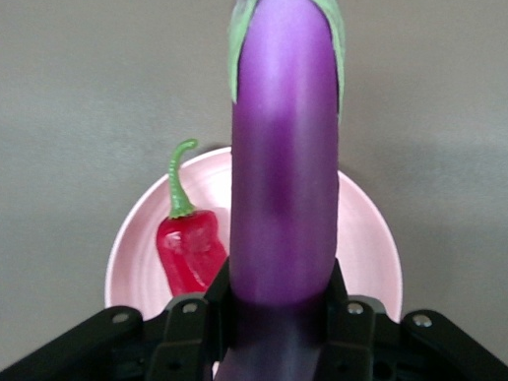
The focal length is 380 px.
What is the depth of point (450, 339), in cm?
10.1
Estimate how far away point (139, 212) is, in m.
0.253
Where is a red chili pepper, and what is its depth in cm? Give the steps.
Pixel: (191, 252)
Edge pixels: (159, 224), (211, 211)
Apparent span = √((211 − 159)² + (224 − 211)²) = 54 px
Real span ≈ 3.3 cm
Depth = focal length × real span / apparent span = 380 × 3.3 / 54 = 23.2 cm
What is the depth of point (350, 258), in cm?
27.4
